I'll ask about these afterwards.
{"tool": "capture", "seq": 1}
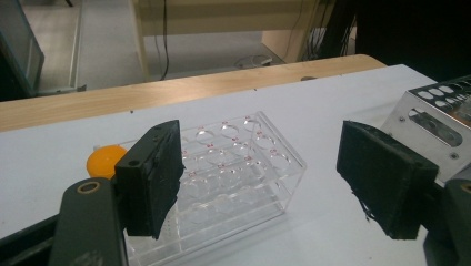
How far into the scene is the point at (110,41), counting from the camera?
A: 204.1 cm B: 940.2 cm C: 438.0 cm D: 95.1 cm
A
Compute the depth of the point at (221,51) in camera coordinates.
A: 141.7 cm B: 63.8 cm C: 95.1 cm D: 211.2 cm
D
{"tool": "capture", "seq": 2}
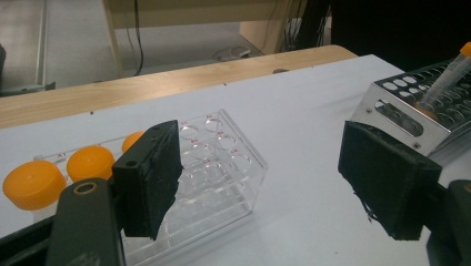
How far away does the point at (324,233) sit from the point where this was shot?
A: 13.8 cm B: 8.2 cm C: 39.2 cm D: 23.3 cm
D
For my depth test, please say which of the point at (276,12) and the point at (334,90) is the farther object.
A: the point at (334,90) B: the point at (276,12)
B
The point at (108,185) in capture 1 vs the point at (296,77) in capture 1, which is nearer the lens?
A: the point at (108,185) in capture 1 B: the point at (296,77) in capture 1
A
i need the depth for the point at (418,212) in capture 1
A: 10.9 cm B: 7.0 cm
B
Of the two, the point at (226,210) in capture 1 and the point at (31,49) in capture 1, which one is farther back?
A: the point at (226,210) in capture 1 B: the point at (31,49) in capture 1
B
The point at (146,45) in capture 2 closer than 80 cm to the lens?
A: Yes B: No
B
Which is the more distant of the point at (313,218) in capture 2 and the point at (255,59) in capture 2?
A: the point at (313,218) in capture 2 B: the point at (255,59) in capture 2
B
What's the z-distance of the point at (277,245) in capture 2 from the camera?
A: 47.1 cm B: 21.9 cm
B
